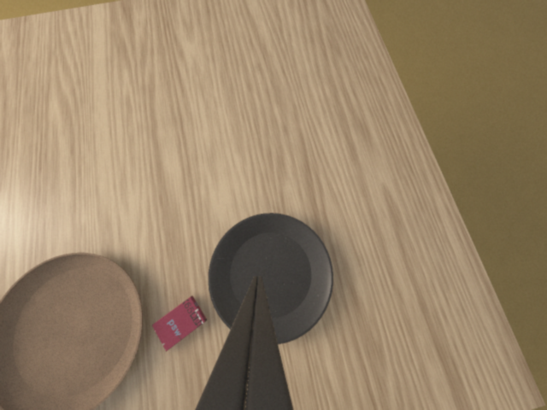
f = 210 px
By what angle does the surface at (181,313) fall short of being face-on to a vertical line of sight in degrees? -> 0
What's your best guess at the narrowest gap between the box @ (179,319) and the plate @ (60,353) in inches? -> 0.4
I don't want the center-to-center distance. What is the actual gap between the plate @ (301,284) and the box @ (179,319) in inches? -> 1.0
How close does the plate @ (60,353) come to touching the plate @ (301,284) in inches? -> 3.9
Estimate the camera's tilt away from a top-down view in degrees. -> 13
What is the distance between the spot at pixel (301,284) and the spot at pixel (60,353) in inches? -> 14.1
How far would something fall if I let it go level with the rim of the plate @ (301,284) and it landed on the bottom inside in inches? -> 0.5
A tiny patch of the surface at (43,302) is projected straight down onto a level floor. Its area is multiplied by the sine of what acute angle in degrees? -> 90
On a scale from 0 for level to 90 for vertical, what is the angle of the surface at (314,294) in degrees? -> 24
